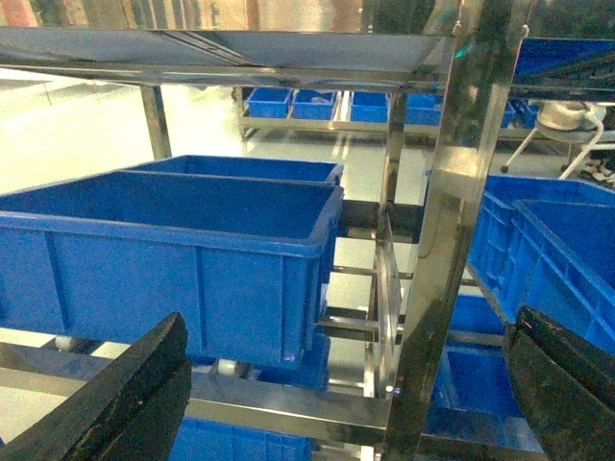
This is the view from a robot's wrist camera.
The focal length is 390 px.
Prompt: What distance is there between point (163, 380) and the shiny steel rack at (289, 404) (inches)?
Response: 15.3in

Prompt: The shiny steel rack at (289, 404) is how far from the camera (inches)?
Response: 17.4in

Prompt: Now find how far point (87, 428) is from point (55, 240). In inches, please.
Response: 18.9in

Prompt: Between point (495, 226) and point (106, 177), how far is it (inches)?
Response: 28.7in

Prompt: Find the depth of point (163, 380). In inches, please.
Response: 3.4in

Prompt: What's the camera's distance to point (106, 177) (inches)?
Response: 29.7in

